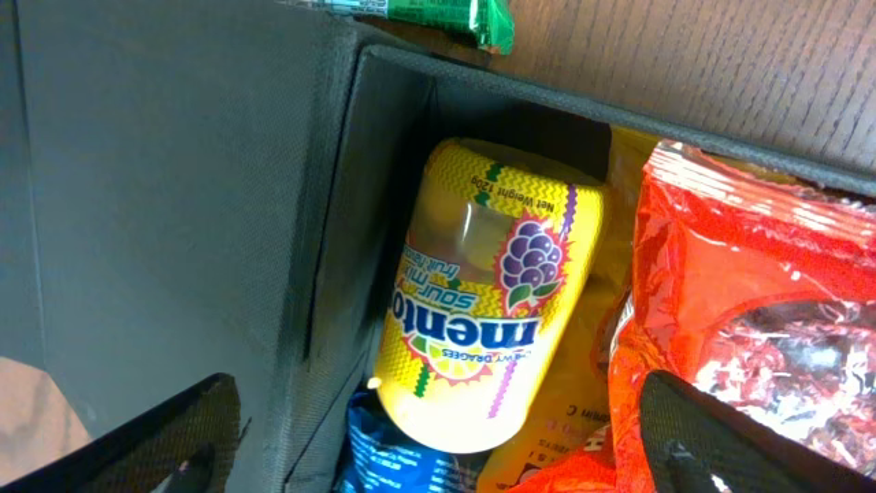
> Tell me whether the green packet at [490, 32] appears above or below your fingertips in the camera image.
above
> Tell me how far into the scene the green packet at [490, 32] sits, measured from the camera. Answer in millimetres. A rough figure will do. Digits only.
137
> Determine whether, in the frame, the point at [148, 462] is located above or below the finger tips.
below
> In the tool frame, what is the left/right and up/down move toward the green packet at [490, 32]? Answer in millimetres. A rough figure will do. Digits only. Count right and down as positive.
(17, -74)
